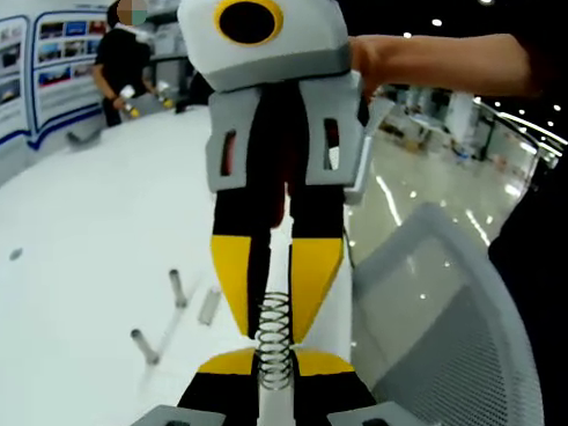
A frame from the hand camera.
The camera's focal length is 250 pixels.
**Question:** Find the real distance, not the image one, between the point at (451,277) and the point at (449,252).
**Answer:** ~0.029m

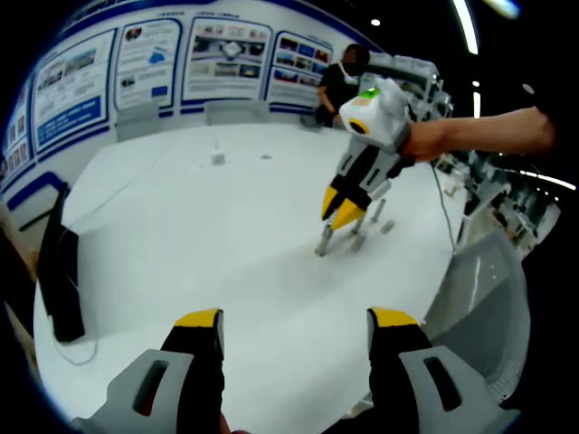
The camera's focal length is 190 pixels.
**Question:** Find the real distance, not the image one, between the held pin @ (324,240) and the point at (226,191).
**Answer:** ~0.247m

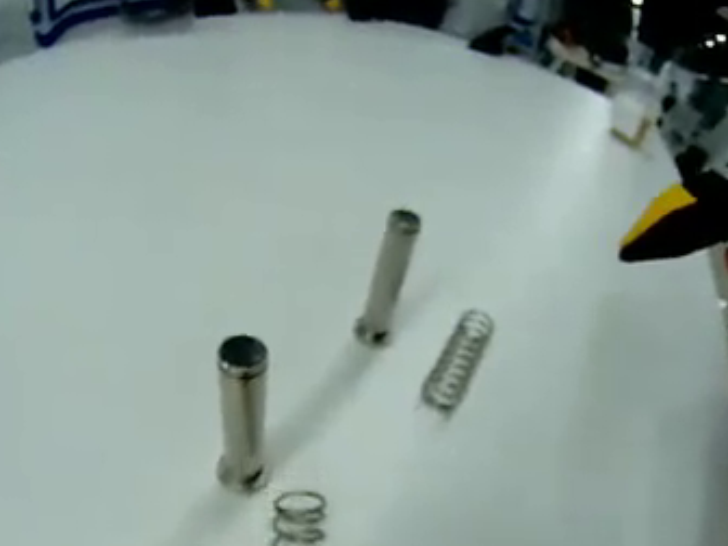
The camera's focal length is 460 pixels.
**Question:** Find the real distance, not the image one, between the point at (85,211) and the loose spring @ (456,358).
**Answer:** ~0.220m

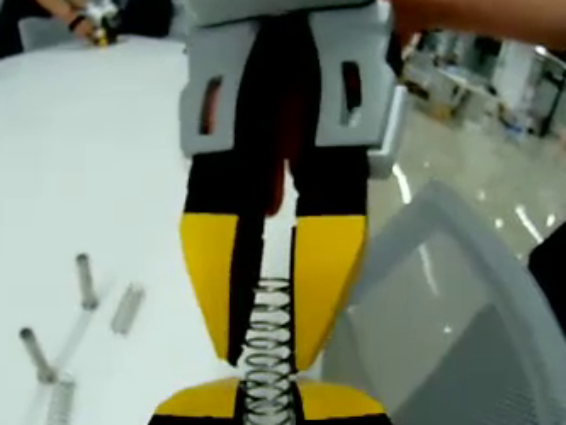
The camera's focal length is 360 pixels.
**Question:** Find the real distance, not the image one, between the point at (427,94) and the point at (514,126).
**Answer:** ~1.682m

